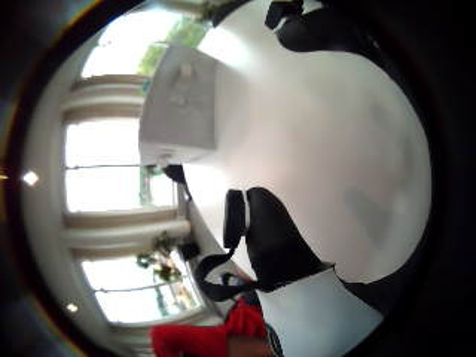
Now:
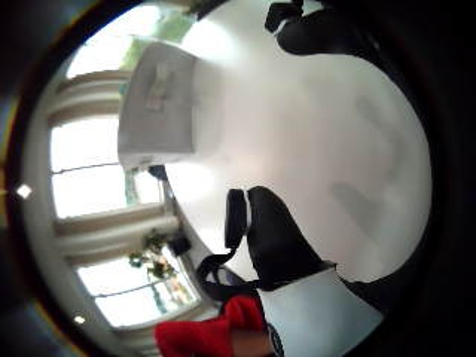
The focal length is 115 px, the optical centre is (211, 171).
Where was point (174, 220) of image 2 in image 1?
[186, 225]
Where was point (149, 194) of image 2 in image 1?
[163, 197]
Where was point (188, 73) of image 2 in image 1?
[210, 73]
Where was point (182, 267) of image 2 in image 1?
[189, 271]
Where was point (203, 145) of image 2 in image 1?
[226, 140]
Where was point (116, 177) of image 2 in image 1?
[132, 178]
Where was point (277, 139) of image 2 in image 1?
[307, 129]
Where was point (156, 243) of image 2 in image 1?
[166, 245]
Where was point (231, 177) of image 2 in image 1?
[258, 172]
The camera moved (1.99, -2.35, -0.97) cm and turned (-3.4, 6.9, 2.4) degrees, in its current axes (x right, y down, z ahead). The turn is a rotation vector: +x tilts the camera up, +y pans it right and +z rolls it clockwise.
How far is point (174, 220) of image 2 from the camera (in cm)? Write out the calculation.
Match in image 1: (186, 225)
Lens distortion: too large to triangulate
Estimated depth ≈ 225.9 cm
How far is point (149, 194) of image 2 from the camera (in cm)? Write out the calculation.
Match in image 1: (163, 197)
Lens distortion: too large to triangulate
Estimated depth ≈ 253.3 cm
